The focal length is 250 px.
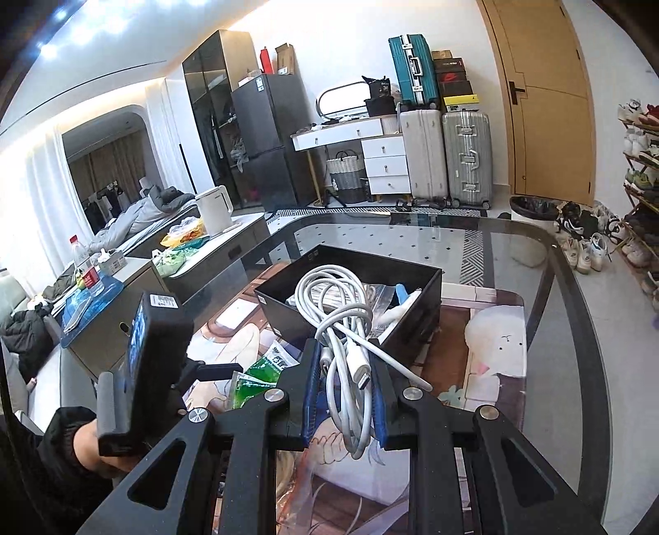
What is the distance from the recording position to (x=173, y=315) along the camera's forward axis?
0.125 m

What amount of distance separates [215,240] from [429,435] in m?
1.210

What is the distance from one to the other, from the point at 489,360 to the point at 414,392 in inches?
7.83

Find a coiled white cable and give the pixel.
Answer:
(344, 324)

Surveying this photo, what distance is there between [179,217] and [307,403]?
2002 millimetres

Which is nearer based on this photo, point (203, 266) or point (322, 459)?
point (322, 459)

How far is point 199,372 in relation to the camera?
0.699 ft

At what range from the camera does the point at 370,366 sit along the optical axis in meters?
0.098

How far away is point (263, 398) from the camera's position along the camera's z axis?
0.074 m

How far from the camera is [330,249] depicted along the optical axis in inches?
12.94

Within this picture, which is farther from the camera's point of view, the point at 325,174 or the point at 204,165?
the point at 204,165

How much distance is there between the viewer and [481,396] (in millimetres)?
192

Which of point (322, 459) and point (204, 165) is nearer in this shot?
point (322, 459)

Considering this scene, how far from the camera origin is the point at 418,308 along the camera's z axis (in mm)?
217

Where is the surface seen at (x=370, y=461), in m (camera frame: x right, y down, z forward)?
(0.023, 0.144, 0.170)

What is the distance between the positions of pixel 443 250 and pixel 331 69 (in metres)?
2.404

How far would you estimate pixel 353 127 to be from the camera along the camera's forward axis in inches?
67.22

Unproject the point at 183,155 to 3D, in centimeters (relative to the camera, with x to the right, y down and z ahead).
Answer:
(-216.5, -177.1, 262.4)
